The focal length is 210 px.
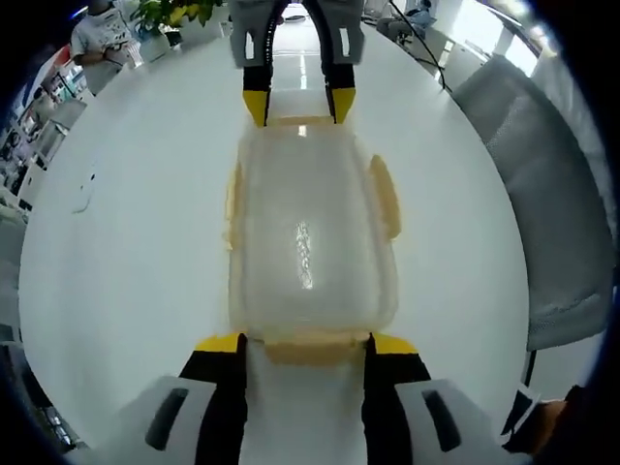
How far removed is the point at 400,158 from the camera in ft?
0.548

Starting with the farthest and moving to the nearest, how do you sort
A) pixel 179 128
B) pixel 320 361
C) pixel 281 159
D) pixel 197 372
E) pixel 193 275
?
pixel 179 128 > pixel 281 159 > pixel 193 275 > pixel 320 361 > pixel 197 372

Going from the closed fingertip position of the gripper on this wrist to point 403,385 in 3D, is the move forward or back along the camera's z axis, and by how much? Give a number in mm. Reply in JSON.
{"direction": "back", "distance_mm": 68}

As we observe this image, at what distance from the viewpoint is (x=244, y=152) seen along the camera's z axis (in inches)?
6.26

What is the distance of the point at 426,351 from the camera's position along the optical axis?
116mm

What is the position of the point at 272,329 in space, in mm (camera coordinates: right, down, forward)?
(-21, 54, 112)

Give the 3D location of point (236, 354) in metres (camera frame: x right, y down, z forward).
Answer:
(-0.033, 0.053, 0.080)

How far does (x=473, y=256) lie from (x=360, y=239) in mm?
114

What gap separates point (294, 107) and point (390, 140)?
107 mm

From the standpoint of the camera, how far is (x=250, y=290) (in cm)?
12.3

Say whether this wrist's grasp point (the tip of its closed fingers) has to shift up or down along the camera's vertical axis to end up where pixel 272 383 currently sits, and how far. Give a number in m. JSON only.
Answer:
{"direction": "down", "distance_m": 0.044}

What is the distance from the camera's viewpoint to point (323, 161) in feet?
0.506

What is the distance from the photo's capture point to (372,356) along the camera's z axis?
0.080 meters

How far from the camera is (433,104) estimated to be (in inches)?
8.24

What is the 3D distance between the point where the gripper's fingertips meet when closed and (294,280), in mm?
26

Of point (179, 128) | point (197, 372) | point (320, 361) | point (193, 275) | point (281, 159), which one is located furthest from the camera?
point (179, 128)

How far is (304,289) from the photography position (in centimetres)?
12.3

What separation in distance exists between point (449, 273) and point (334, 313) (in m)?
0.099

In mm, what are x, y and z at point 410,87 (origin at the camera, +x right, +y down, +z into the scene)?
(157, -233, 220)

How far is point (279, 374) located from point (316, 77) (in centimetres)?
32.4

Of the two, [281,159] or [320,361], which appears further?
[281,159]

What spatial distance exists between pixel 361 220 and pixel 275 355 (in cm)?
10.4

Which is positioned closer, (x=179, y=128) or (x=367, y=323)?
(x=367, y=323)

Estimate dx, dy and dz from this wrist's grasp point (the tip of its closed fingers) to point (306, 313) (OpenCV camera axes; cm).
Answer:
(0.2, -0.6, -0.6)

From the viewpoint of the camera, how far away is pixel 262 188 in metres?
0.146

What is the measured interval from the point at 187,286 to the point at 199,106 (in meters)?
0.221

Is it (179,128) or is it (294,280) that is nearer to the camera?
(294,280)
